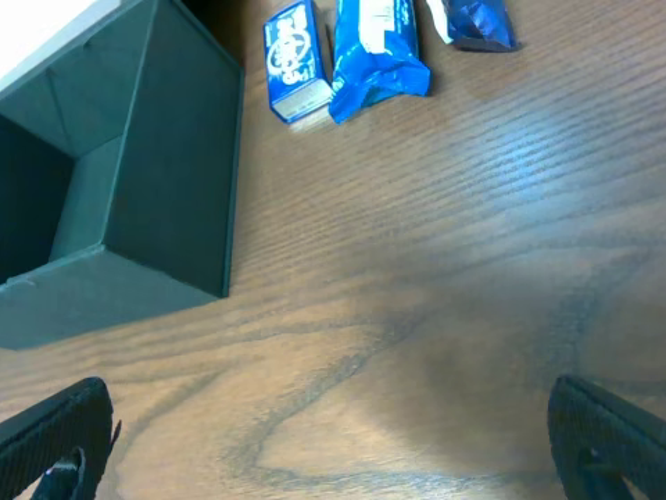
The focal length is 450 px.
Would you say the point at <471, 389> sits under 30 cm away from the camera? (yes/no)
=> Yes.
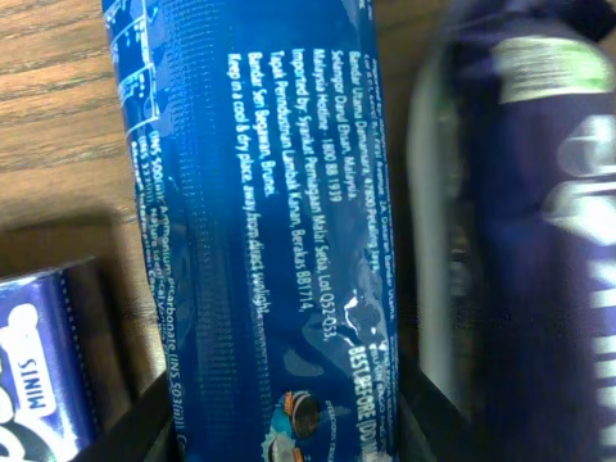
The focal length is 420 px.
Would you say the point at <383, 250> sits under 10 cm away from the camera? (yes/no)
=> Yes.
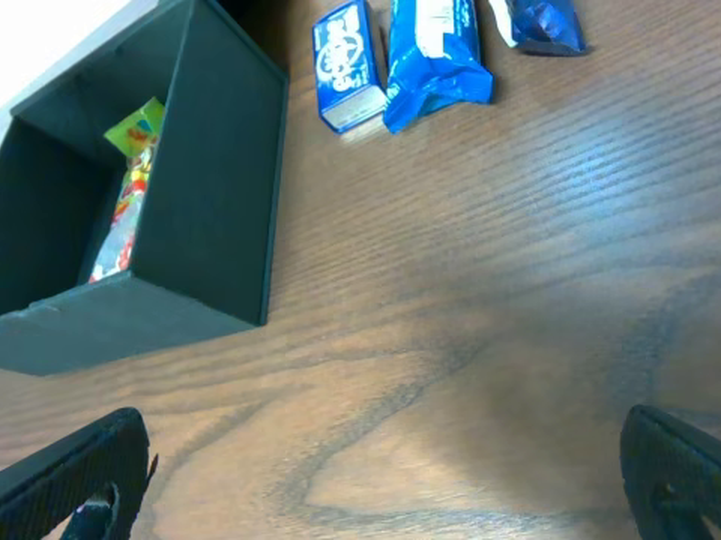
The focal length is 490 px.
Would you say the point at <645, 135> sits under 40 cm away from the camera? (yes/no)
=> Yes.
